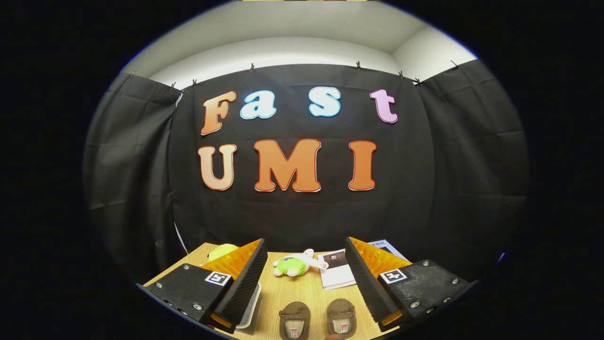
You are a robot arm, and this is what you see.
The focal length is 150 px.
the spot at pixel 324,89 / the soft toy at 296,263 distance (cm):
103.9
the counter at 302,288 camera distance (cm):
43.4
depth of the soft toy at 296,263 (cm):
48.6
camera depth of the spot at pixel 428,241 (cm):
72.3
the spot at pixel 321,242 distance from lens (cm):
81.2
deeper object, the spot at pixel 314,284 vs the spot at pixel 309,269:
spot at pixel 309,269
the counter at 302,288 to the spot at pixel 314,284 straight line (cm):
5.5
